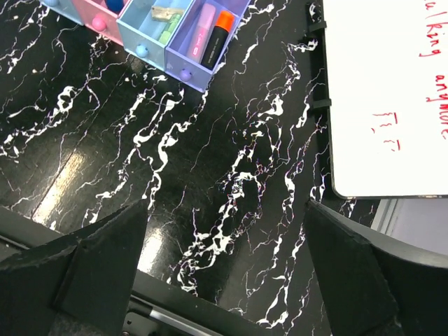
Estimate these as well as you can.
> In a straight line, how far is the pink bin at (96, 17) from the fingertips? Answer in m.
0.401 m.
